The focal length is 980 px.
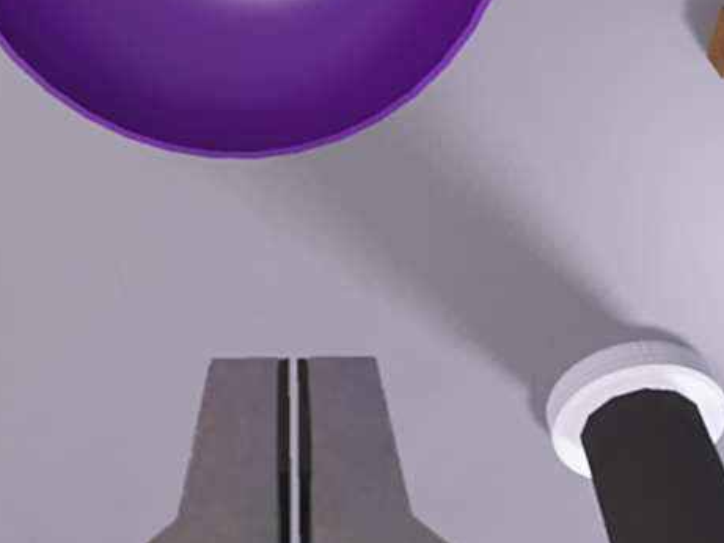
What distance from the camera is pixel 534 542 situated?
61.0 cm

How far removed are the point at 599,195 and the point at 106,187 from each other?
8.73 inches

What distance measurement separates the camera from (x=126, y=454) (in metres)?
0.545

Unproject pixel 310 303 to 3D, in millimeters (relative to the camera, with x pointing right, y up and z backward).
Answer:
(-25, -16, -481)

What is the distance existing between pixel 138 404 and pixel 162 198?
13.5cm

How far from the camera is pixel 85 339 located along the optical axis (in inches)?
19.28

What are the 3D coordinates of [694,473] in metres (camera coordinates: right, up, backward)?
(0.152, -0.092, -0.457)

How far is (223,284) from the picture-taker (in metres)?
0.472

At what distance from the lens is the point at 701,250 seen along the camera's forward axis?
1.547ft

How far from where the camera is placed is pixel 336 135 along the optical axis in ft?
1.182

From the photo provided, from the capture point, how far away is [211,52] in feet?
1.238

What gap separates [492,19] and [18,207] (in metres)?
0.224

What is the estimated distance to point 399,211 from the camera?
17.69 inches

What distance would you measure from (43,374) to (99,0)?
22.1cm

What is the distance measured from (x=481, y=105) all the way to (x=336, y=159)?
66mm

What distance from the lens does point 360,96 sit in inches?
14.39

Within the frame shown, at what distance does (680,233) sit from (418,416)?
16.8 cm

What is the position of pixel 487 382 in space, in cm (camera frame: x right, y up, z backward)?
(6.6, -5.8, -52.1)
